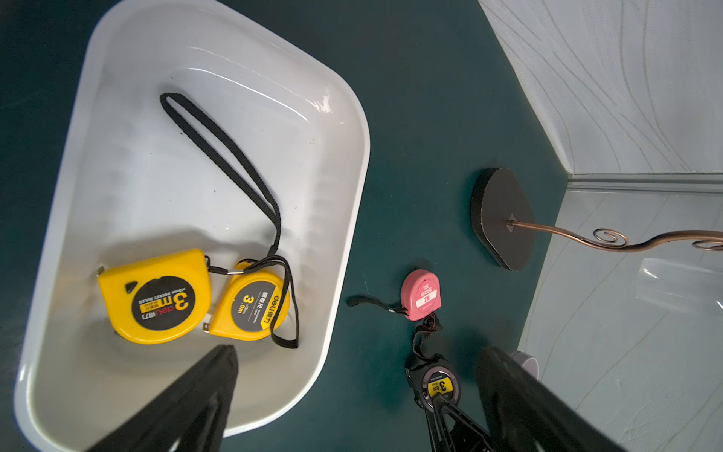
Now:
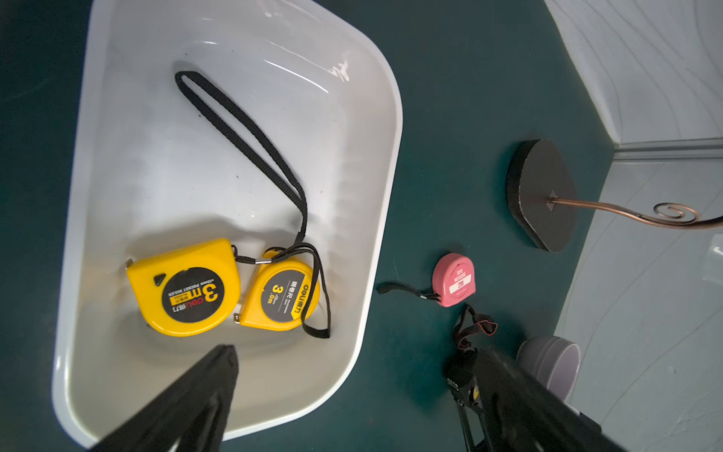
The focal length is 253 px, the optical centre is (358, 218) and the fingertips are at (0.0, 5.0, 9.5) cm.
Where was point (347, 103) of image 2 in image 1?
[323, 130]
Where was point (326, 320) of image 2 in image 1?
[294, 331]
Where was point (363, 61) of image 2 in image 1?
[338, 97]
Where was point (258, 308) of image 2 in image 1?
[228, 317]
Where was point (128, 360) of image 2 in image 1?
[91, 368]
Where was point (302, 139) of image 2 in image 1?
[280, 159]
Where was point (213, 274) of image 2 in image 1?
[185, 283]
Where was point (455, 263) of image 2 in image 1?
[421, 279]
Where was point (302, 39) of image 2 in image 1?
[283, 73]
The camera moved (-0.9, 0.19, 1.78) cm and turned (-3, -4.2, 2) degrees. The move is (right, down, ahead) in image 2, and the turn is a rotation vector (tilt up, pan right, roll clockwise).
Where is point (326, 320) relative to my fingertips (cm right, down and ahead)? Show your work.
Match in image 1: (294, 331)
Lens distortion: small
Corrected for the turn = (294, 331) rotated by (3, 4.2, -2) degrees = (318, 316)
Parallax in x = 318 - 326 = -8 px, too small to triangulate
Depth by eye: about 22.4 cm
Right of the camera: about -2.8 cm
Down from the camera: about 8.4 cm
From the fingertips = (right, down, depth) - fingertips = (-2.8, 8.4, 22.4) - (0.0, 5.0, 9.5) = (-2.8, 3.4, 12.9) cm
Between the fingers? no
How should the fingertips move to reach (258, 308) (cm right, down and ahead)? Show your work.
Match in image 1: (228, 317)
Lens distortion: small
Corrected for the turn = (228, 317) rotated by (3, 4.2, -2) degrees = (256, 303)
Parallax in y = 303 - 308 = -5 px, too small to triangulate
Depth by eye: about 18.7 cm
Right of the camera: about -7.3 cm
Down from the camera: about 6.2 cm
From the fingertips = (right, down, depth) - fingertips = (-7.3, 6.2, 18.7) - (0.0, 5.0, 9.5) = (-7.3, 1.2, 9.2) cm
Between the fingers? no
